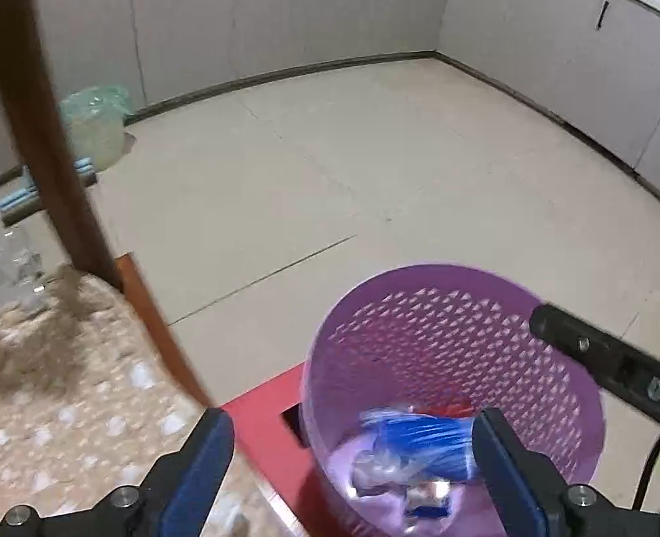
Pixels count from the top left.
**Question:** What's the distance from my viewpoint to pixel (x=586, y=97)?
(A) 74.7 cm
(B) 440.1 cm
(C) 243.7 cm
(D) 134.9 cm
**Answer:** D

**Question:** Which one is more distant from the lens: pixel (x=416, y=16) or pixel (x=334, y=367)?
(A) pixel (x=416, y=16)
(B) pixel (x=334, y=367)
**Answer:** A

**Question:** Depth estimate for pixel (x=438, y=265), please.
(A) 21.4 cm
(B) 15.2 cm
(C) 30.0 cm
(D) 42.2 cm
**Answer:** C

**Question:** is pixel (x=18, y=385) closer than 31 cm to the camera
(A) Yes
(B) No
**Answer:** A

